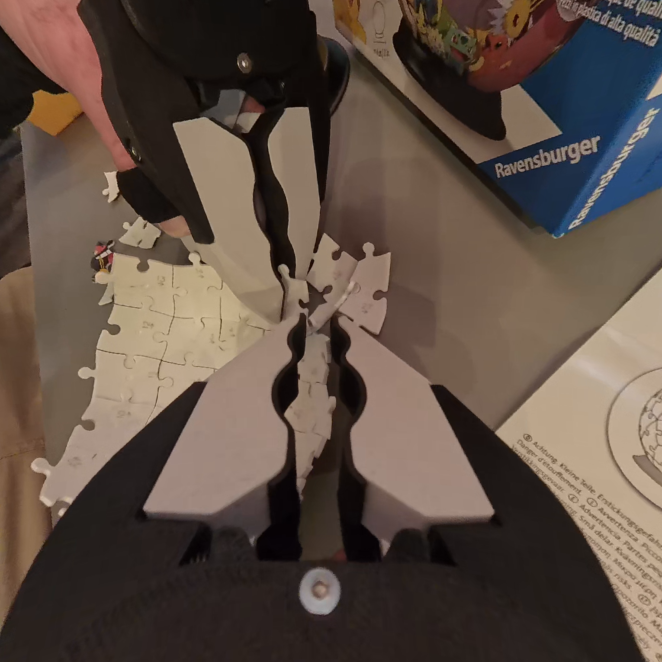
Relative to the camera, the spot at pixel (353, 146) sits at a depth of 21 centimetres.
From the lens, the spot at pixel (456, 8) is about 13 centimetres away.
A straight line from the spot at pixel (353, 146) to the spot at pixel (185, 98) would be 11 centimetres long.
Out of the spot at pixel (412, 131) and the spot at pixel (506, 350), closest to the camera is the spot at pixel (506, 350).
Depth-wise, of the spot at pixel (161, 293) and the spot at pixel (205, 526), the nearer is the spot at pixel (205, 526).
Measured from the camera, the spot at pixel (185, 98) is 12 centimetres away.
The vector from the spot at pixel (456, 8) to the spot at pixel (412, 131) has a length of 6 centimetres.
